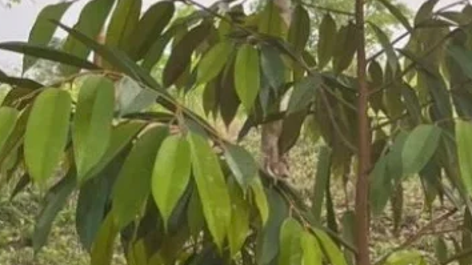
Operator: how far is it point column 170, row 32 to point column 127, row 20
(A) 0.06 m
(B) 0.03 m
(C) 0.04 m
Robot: A
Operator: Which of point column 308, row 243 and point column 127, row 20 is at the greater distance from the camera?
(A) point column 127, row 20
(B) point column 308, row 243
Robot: A
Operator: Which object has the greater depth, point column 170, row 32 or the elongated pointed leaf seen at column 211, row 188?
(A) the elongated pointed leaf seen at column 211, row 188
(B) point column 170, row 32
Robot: B
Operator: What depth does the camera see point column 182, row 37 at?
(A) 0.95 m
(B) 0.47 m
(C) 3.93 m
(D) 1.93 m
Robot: D
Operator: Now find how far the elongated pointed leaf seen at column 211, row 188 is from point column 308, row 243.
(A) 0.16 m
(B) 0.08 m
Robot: A
